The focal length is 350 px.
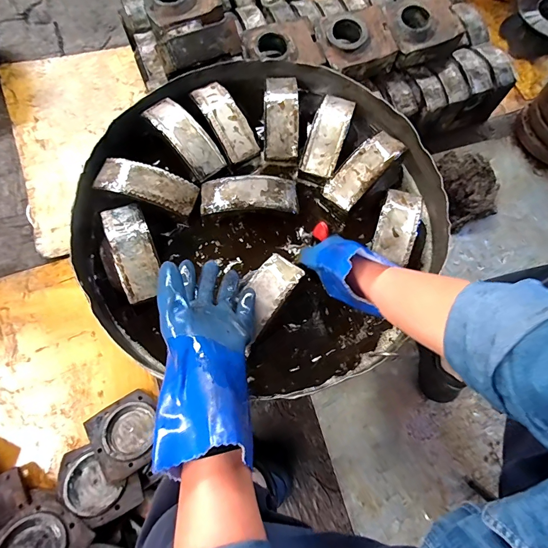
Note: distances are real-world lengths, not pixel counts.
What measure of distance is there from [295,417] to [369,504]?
24.6 cm

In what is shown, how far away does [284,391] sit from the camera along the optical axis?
1.726 ft

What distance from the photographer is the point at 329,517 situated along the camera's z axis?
2.590ft

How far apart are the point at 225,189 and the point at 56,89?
0.98 metres

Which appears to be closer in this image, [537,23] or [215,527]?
[215,527]

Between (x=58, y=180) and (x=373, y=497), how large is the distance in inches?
47.36

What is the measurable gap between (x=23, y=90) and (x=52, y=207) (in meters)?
0.45

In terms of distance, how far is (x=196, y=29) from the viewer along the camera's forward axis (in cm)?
82.1

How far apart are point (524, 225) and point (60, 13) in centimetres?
170.9

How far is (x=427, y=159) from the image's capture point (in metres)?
0.59

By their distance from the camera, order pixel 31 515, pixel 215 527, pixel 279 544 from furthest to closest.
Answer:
pixel 31 515
pixel 279 544
pixel 215 527

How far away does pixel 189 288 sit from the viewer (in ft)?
1.50

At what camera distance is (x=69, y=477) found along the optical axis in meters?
0.78

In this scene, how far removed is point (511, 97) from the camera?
3.734 ft

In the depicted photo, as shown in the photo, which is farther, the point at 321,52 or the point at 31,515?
the point at 321,52

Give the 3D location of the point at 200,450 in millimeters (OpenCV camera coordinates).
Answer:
(-62, 149, 296)

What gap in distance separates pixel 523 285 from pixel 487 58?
0.96 meters

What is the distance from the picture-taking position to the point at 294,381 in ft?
1.74

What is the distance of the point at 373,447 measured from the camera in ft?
2.66

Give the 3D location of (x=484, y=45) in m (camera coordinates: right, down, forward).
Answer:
(0.592, -0.644, 0.984)

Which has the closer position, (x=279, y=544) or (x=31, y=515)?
(x=279, y=544)

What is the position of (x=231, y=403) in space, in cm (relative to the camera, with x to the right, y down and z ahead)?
(-3.9, 12.0, 32.4)

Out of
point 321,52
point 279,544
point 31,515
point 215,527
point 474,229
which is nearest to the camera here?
point 215,527
